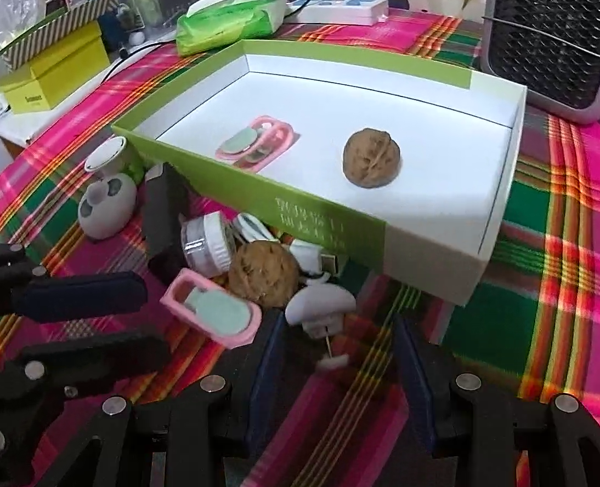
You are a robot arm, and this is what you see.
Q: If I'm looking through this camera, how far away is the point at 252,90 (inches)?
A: Its depth is about 10.3 inches.
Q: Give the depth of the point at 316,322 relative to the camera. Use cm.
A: That's 11.4 centimeters.
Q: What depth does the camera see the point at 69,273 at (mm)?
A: About 174 millimeters.
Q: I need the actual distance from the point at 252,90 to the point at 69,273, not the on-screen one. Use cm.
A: It's about 20.0 centimeters.
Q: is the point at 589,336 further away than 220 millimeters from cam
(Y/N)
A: N.
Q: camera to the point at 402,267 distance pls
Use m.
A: Around 0.128 meters.
